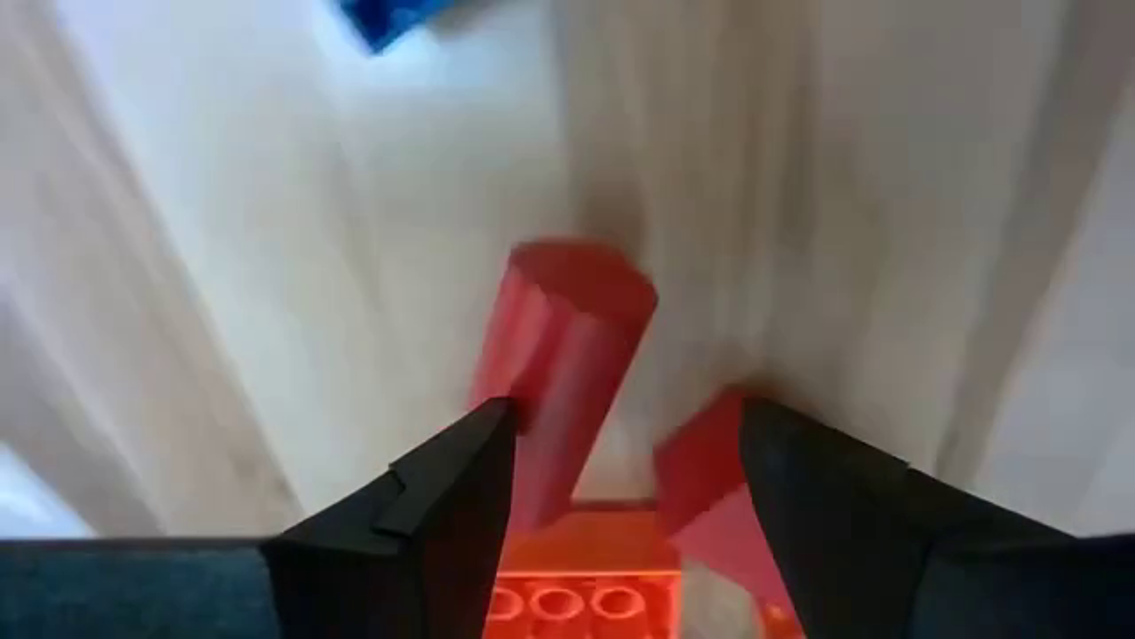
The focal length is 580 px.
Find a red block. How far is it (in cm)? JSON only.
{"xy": [577, 300], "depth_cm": 10.6}
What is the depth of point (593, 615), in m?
0.167
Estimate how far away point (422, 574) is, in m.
0.061
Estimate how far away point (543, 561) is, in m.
0.160
